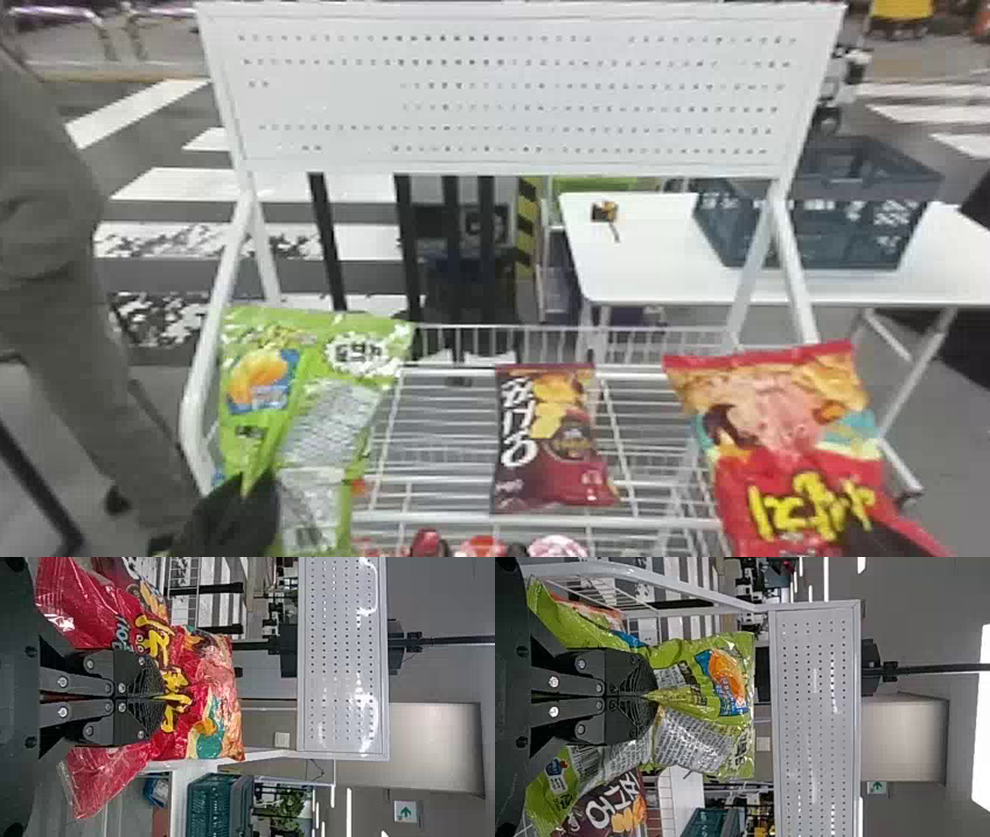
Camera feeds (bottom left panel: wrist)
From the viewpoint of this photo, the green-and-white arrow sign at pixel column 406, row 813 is two hundred eighty centimetres away.
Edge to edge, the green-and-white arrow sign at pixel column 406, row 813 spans twenty-three centimetres.
